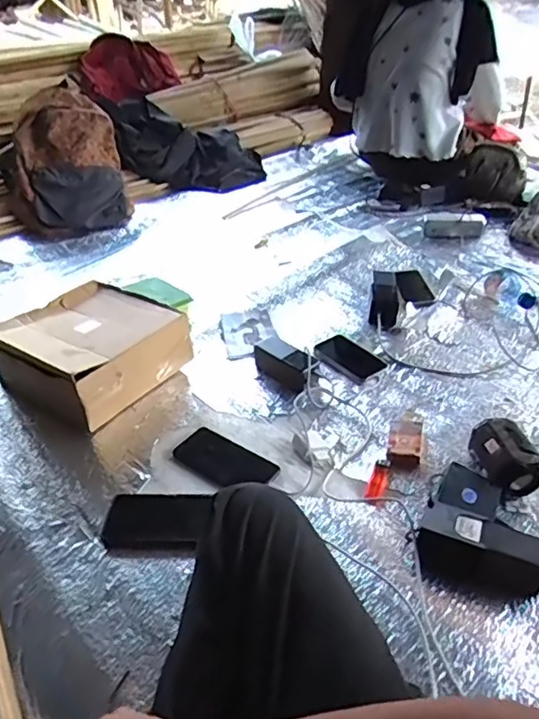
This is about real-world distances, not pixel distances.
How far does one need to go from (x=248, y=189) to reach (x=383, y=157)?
421mm

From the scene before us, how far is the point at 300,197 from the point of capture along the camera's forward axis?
5.674 ft

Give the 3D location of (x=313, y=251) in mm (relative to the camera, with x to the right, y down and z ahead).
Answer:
(110, -265, 1406)

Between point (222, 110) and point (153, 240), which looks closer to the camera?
point (153, 240)

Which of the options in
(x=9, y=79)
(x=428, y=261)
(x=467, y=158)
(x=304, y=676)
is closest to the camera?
(x=304, y=676)

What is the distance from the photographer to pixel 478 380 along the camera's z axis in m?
0.985

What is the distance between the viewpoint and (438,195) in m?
1.615

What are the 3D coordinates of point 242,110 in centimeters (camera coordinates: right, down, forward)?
(-9.7, -88.6, 204.5)

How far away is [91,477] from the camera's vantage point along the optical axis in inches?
33.08

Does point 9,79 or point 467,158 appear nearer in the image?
point 467,158

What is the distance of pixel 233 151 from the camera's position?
1.834 meters

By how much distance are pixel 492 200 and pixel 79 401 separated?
125.4 cm

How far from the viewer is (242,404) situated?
98.4 cm

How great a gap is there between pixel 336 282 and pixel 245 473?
597mm

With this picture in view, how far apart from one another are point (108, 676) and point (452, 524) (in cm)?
42.9

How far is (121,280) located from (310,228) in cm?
52.3

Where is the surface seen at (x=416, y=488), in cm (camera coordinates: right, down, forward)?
(21.1, 18.5, 80.4)

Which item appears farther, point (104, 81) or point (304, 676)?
point (104, 81)

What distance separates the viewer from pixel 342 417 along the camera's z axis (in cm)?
94.0

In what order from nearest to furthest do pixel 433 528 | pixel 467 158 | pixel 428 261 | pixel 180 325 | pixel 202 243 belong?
pixel 433 528
pixel 180 325
pixel 428 261
pixel 202 243
pixel 467 158

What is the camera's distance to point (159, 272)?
137.5 cm

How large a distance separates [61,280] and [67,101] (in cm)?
62.2

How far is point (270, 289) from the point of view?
125.9 centimetres
